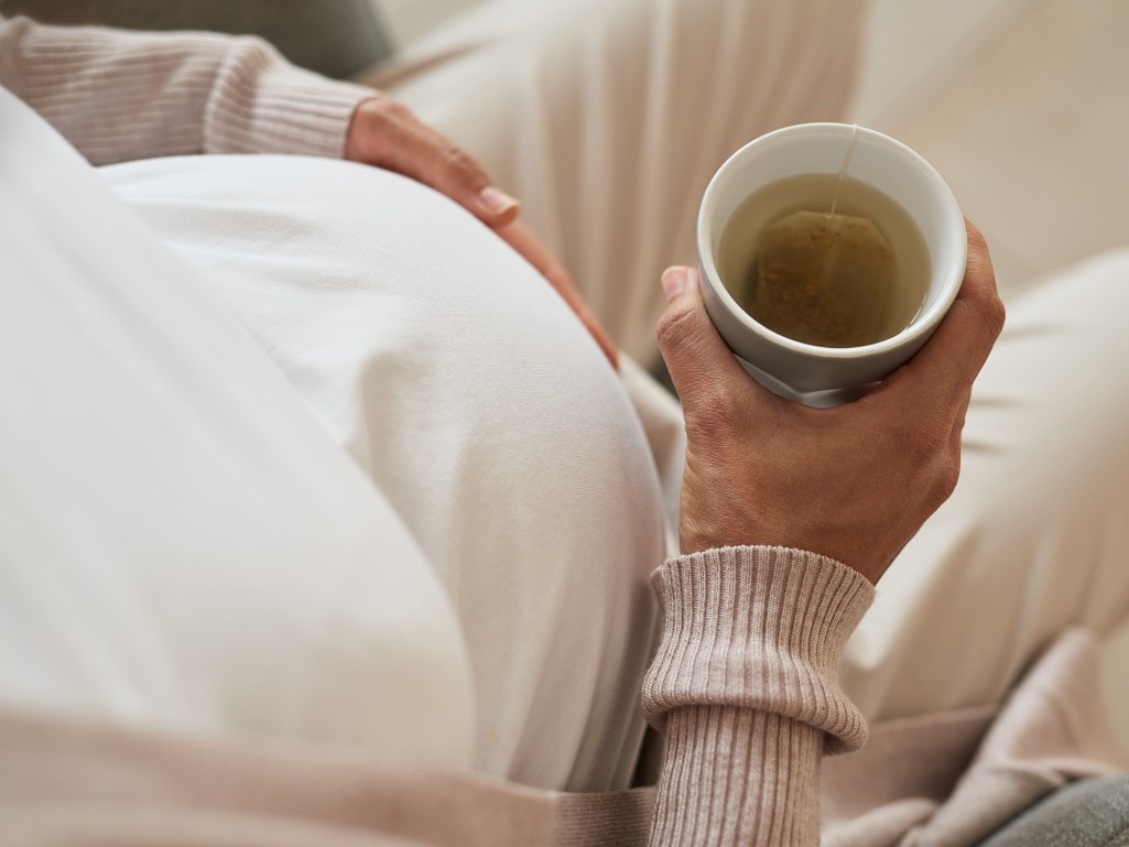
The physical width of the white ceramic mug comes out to 8.3 cm.
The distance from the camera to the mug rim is 37.2 cm.
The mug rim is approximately 8.1 cm in width.
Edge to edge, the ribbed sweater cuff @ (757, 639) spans 5.7 cm.
